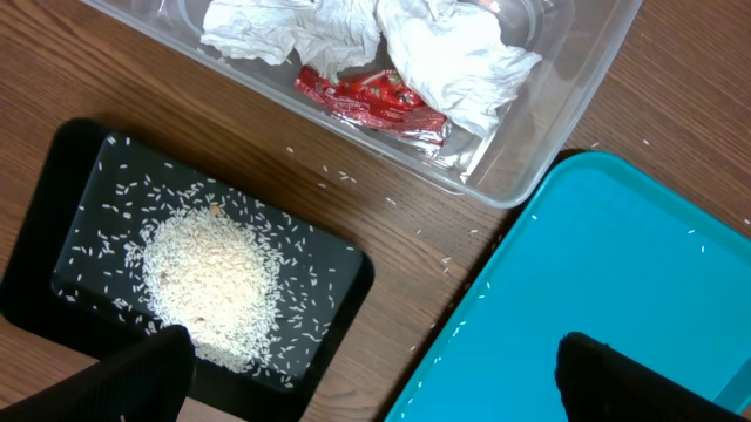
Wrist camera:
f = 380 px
**Express the red wrapper's location in a fingertip-centered frame whose axes match the camera (x forward, y right, z up). Units: m.**
(0.203, -0.003, 0.121)

